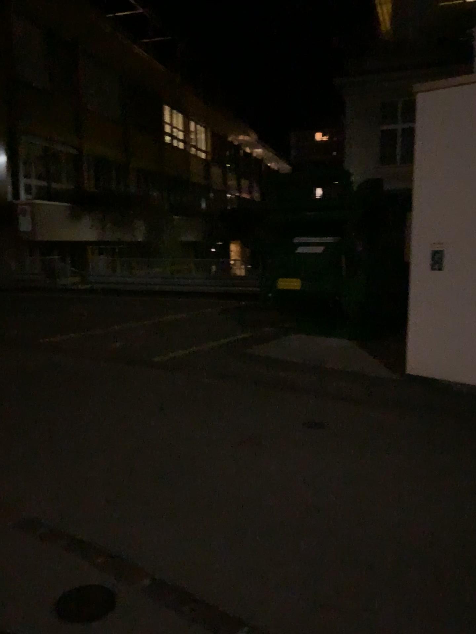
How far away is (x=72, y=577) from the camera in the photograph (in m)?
2.54

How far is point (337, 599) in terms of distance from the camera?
2.44 m

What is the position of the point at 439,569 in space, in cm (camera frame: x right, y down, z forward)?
(103, 132, 269)

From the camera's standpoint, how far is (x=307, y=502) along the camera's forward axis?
11.0 ft

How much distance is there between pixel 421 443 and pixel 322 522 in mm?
1703

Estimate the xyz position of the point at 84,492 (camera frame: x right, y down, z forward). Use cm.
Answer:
(-99, 119, 343)

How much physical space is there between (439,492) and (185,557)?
1803 millimetres

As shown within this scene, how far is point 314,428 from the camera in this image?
15.6ft

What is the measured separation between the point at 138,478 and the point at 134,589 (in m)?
1.23

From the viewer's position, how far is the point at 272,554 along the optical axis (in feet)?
9.09

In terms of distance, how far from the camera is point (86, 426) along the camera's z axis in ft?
15.4

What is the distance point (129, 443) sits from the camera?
14.1 ft

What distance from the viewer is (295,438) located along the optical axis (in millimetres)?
4500

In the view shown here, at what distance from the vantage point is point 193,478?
145 inches

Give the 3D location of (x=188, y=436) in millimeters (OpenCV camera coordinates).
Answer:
(-413, 1072, 4500)
